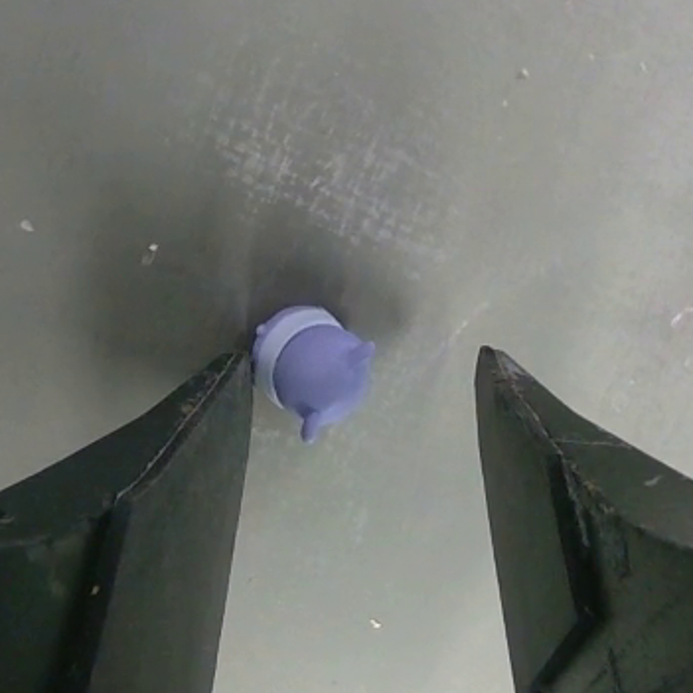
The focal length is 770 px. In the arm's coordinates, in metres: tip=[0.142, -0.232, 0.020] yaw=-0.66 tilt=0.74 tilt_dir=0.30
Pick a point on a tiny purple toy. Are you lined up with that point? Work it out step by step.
Tiny purple toy: at (310, 362)
Where the gripper would land if lowered vertically: (358, 363)
Gap right in the picture ≈ -0.012 m
Gap up in the picture ≈ 0.004 m
Picture right, in the arm's axes = (cos(yaw), sin(yaw)) = (cos(-0.66), sin(-0.66)) = (0.790, -0.613)
Picture up, in the arm's axes = (-sin(yaw), cos(yaw)) = (0.613, 0.790)
Move = gap right × picture right + gap up × picture up = -0.012 × (0.790, -0.613) + 0.004 × (0.613, 0.790) = (-0.007, 0.011) m
Goal = tip + move = (0.142, -0.232) + (-0.007, 0.011) = (0.135, -0.221) m
Distance to move = √((-0.007)² + 0.011²) = 0.013 m
Lined up (within 0.02 m)? 0.013 < 0.02, so yes
